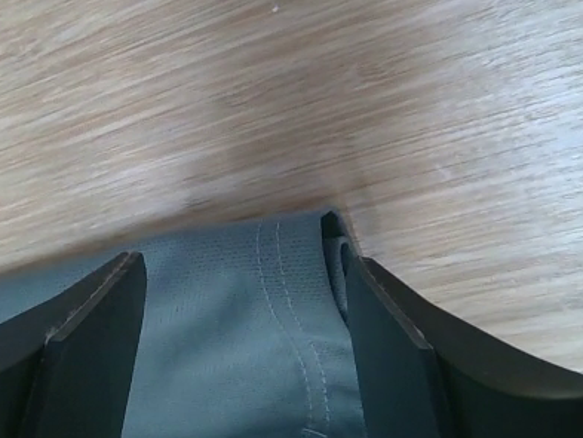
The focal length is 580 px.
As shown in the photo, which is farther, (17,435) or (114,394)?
(114,394)

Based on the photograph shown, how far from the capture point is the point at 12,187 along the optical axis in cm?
19.2

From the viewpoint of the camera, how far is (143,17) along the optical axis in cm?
16.3

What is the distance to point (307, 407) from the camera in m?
0.197

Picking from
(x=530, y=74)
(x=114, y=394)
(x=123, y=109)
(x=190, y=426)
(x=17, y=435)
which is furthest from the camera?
(x=190, y=426)

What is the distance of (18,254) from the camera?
202mm

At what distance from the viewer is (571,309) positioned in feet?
0.586

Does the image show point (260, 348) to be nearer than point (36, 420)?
No

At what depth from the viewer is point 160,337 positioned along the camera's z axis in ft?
0.648

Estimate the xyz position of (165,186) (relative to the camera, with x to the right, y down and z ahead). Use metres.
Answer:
(-0.040, -0.010, 0.183)

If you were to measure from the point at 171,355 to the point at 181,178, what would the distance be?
6.3cm

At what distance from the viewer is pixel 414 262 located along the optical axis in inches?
7.09

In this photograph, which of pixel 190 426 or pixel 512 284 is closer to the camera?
pixel 512 284

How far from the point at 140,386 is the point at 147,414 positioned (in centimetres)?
1.3

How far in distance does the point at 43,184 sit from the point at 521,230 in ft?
0.495

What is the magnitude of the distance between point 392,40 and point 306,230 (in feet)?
0.190

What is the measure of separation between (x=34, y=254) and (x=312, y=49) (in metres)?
0.121

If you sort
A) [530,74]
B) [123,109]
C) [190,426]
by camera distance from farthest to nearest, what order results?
[190,426]
[123,109]
[530,74]

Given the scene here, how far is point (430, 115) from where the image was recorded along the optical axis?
0.531ft

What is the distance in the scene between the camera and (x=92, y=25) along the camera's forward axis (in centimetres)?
16.6

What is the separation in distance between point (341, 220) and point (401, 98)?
0.040 metres

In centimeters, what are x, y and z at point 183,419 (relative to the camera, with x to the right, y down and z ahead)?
(-3.9, 7.2, 21.0)

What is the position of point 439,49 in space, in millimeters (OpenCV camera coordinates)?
(39, -45, 155)
